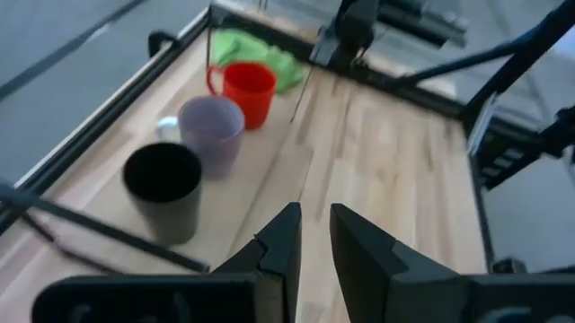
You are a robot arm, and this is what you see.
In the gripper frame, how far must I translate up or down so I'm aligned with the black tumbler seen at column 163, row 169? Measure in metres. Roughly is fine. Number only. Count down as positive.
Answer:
0.06
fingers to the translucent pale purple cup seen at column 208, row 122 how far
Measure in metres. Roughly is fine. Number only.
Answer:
0.36
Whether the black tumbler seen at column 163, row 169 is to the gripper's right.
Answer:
No
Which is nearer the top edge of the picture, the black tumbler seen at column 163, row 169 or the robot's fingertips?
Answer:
The black tumbler seen at column 163, row 169
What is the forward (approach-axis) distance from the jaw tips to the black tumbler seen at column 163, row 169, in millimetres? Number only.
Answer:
212
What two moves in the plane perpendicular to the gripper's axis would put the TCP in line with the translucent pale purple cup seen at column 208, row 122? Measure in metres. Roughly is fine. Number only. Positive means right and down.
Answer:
-0.13, 0.03
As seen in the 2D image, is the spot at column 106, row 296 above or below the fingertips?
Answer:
Below
